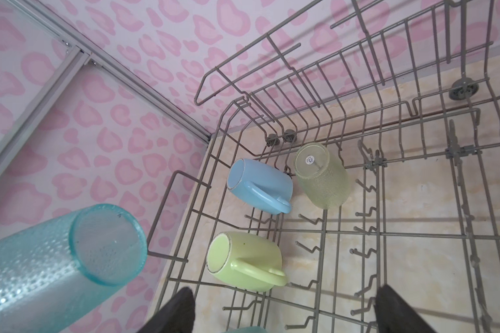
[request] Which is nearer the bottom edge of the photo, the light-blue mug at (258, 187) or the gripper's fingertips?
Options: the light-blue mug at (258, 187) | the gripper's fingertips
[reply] the gripper's fingertips
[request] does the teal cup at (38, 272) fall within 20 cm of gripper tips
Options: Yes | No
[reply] Yes
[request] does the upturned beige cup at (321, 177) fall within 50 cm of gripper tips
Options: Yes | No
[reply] Yes
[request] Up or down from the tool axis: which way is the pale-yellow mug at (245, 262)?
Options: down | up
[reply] down
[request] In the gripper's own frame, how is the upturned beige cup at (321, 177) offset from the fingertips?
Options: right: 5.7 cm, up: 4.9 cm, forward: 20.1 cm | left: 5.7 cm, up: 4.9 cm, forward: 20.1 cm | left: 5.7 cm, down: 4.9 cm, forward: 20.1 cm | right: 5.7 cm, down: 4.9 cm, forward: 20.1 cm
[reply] right: 5.7 cm, down: 4.9 cm, forward: 20.1 cm
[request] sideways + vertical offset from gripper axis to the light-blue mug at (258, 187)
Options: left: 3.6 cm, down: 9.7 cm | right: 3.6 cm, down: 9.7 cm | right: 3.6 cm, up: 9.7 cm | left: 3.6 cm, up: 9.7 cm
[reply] left: 3.6 cm, down: 9.7 cm
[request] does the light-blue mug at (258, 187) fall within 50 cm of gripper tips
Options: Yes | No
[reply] Yes
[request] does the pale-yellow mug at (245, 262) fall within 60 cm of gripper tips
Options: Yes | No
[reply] Yes
